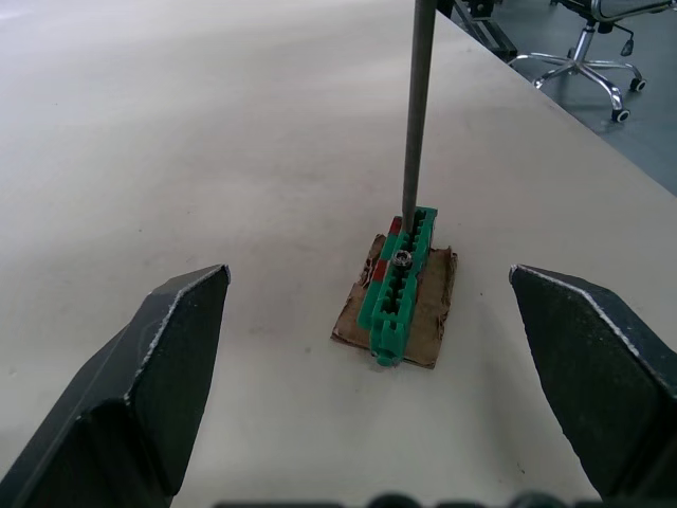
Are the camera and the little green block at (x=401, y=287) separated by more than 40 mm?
yes
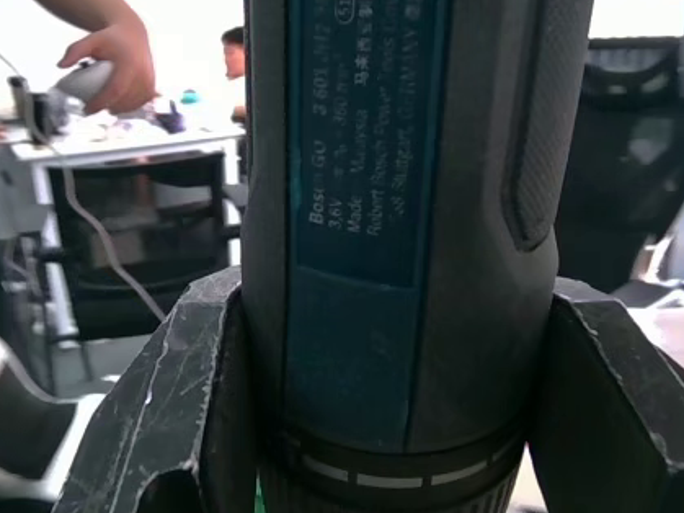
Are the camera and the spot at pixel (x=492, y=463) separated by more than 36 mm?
yes
